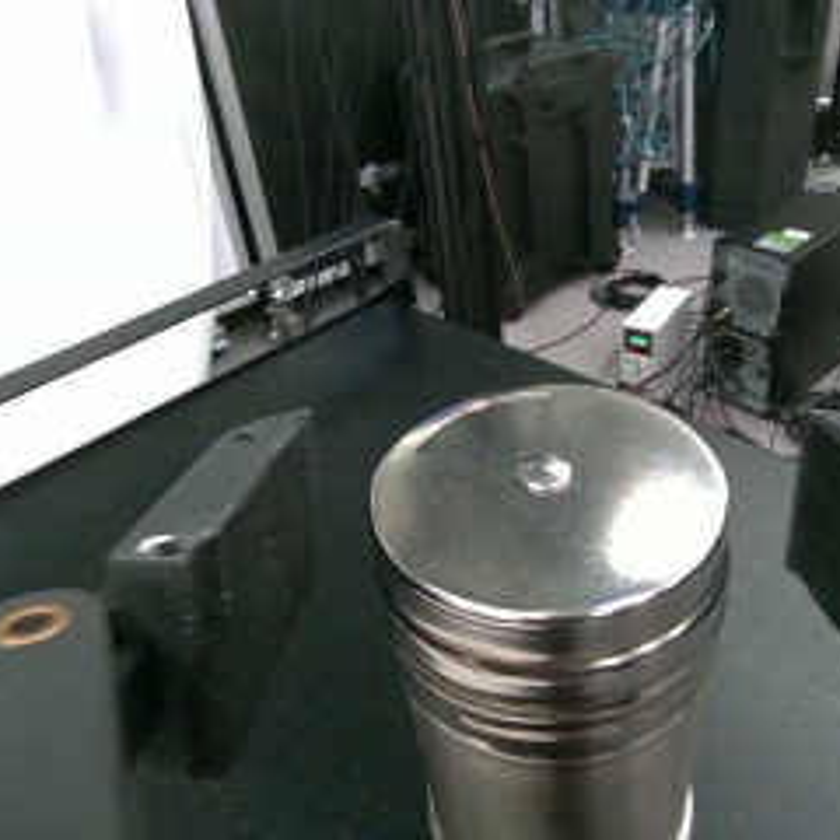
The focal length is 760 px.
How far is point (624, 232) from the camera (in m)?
2.22
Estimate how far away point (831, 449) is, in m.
0.09
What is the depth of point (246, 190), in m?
1.78
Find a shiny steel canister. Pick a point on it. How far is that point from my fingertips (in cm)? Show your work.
Where the fingertips would meet: at (546, 461), depth ≈ 11.2 cm
Shiny steel canister: at (551, 495), depth ≈ 8.4 cm
Forward = object depth − fingertip depth = 8.4 − 11.2 = -2.8 cm
Right of the fingertips ≈ -0.2 cm
Down from the fingertips ≈ 0.2 cm
Distance = √(forward² + right² + down²) = √((-2.8)² + (-0.2)² + 0.2²) = 2.8 cm
